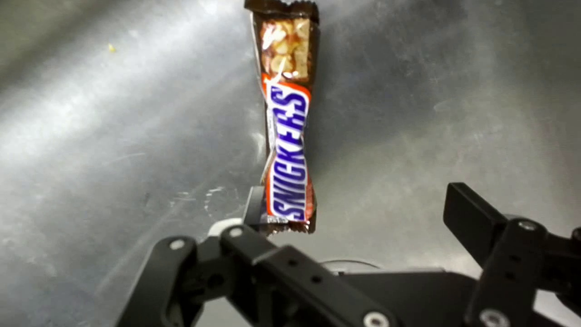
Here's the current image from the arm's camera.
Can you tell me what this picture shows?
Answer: A wrapped Snickers bar lies on a scuffed grey metallic surface, with the black fingers of a gripper reaching in from the bottom.
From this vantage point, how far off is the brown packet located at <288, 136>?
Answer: 0.159 m.
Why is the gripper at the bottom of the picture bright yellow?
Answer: The gripper isn't yellow; it's black.
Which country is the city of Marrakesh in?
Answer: Marrakesh is in Morocco.
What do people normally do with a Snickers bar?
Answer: Eat it as a snack
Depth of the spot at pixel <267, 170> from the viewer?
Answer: Close to 0.179 m.
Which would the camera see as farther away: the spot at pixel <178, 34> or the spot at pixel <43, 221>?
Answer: The spot at pixel <43, 221>.
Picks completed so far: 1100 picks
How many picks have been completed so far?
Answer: 1100 picks
